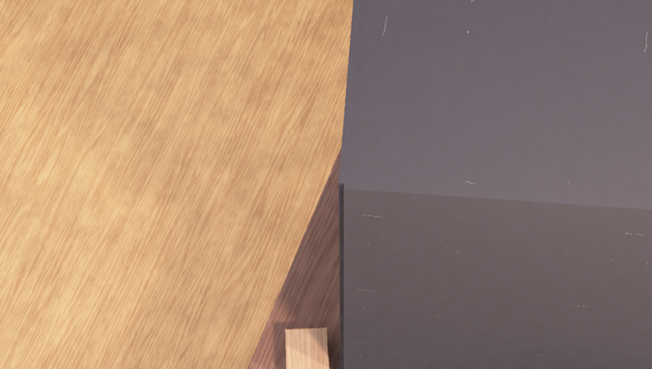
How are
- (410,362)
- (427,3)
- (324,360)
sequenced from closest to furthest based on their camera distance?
(427,3) → (410,362) → (324,360)

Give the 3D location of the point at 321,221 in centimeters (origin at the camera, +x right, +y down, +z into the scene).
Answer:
(-0.5, 4.6, 134.6)

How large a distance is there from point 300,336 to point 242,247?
2.647 ft

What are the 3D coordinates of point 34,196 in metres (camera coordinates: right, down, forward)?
(-0.560, 0.023, 2.082)

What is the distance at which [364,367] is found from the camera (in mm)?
1175

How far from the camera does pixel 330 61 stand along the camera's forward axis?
2183mm

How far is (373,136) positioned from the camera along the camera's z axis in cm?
71.4

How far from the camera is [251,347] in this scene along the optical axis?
1.96 m

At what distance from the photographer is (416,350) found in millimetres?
1089

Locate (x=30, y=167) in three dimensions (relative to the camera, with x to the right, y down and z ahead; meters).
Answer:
(-0.575, -0.032, 2.105)

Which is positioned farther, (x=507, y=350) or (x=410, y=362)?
(x=410, y=362)

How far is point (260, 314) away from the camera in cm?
198.7

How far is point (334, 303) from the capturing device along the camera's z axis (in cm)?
130.6

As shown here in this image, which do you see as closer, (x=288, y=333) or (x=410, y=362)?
(x=410, y=362)

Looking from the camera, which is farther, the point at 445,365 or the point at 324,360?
the point at 324,360

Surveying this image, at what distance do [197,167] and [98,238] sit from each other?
0.23 m

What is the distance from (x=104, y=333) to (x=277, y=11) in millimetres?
744

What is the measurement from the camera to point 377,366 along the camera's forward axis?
3.829ft

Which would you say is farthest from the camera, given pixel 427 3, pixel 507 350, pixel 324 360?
pixel 324 360

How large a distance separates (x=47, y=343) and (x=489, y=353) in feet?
3.70

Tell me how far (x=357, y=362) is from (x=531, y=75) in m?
0.51

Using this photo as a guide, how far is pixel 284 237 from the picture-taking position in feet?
6.70

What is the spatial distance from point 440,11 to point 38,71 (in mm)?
1583
